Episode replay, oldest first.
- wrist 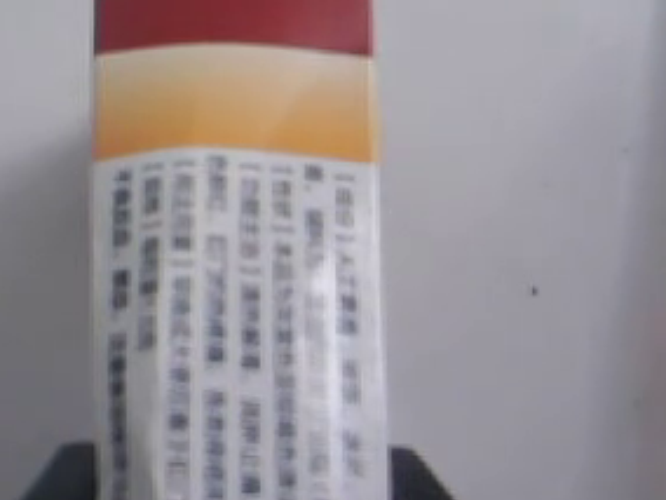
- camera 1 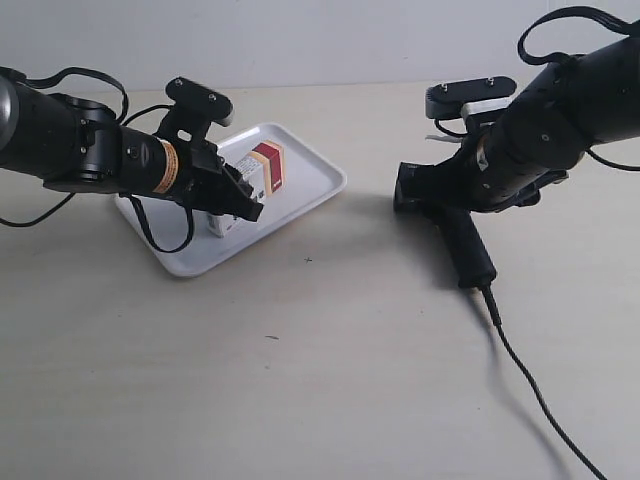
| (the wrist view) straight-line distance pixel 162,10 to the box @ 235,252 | 0.024 metres |
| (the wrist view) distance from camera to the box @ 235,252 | 0.098 metres |
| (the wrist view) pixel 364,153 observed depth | 0.104 metres |
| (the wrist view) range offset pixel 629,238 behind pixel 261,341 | 0.085 metres |
